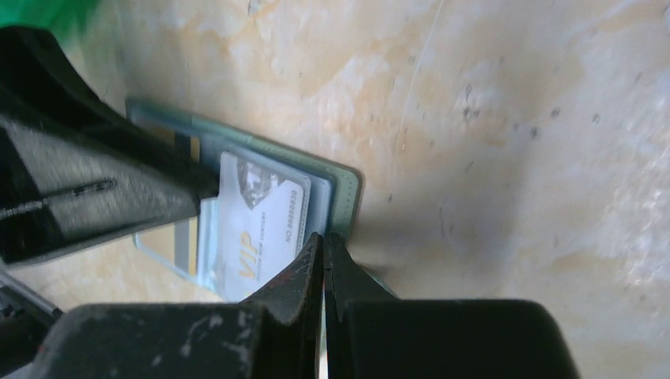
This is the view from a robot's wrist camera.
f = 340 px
1. Out of the spot at <578, 95> and the spot at <398, 287>, which one is the farther away?
spot at <398, 287>
2. Camera distance of the spot at <547, 194> (cm)? Round it.
11
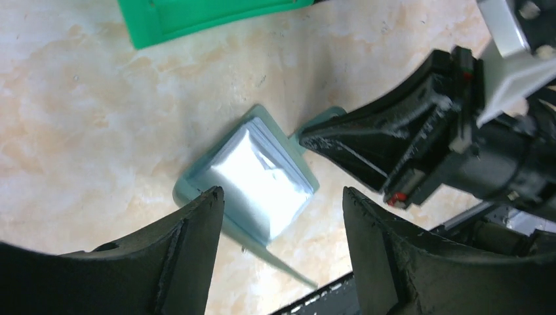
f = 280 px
3. Out of the spot at <231, 46> and the spot at <231, 294>, which one is the farther away?
spot at <231, 294>
4. Camera distance of the spot at <385, 63> (cm)? Round it.
28
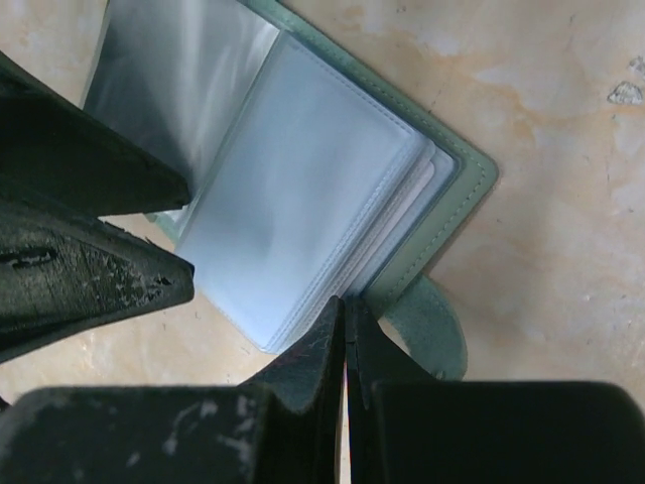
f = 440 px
5. Out of the spot at <533, 210> and the spot at <235, 33>, which one is the farther away?
spot at <235, 33>
6. Camera distance of the spot at <224, 153> (cm)? Round it.
16
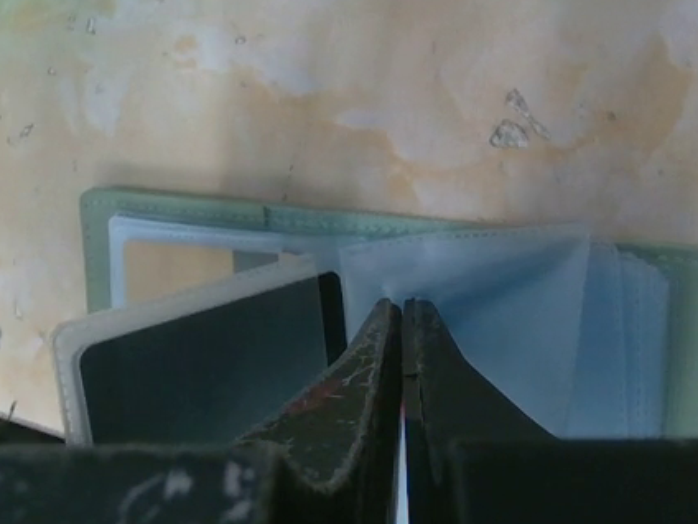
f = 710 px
7. Out of the spot at <112, 206> and the spot at <580, 271>, which one is the farther away?
spot at <112, 206>
8. Camera distance of the spot at <629, 154> (cm)? Round it.
13
